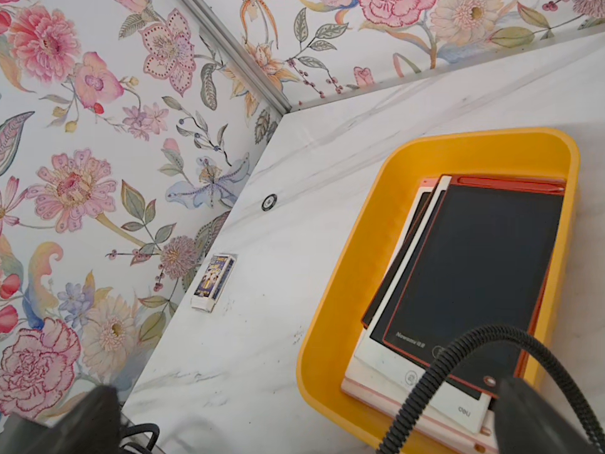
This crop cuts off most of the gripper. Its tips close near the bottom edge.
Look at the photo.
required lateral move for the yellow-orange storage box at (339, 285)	Right
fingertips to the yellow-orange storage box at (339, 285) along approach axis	14 inches
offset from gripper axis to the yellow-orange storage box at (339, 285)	Right by 2 inches, then down by 10 inches
